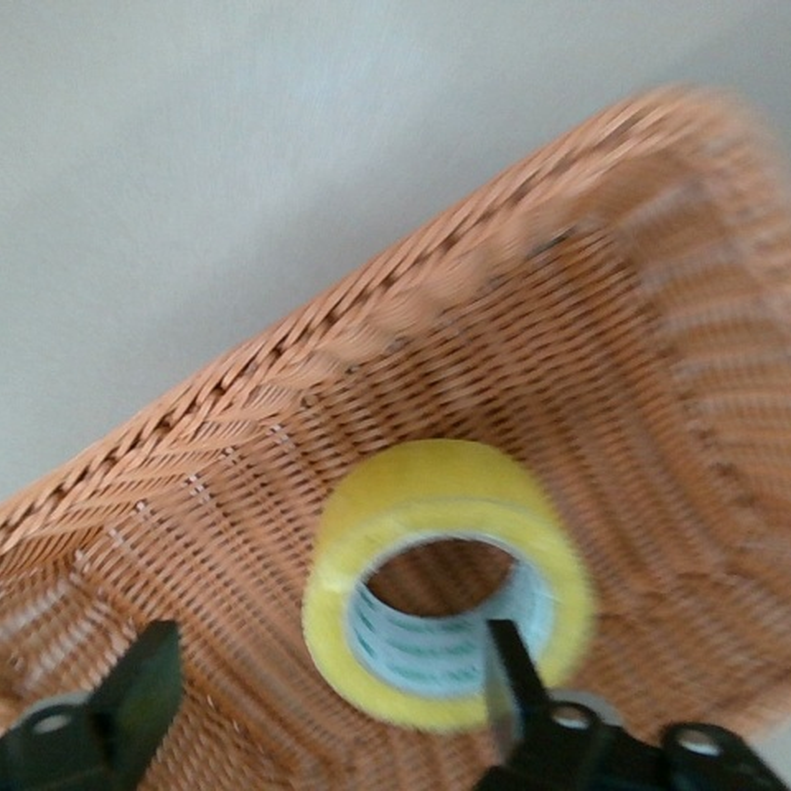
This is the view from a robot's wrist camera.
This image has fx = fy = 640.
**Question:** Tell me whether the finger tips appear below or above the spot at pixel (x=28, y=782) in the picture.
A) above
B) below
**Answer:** A) above

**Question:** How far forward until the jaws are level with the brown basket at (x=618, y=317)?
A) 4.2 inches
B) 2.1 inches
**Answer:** A) 4.2 inches

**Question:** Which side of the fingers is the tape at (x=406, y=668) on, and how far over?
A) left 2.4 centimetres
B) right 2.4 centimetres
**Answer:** B) right 2.4 centimetres

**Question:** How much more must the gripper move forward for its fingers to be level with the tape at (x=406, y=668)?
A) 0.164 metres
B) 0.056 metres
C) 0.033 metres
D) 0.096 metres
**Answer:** D) 0.096 metres

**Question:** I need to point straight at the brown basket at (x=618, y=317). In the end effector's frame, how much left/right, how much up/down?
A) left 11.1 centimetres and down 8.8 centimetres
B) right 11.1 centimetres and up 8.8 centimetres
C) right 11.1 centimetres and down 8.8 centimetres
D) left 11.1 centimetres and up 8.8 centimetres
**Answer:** B) right 11.1 centimetres and up 8.8 centimetres

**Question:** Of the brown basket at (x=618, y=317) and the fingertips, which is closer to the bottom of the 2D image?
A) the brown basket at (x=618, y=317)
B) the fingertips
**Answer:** B) the fingertips

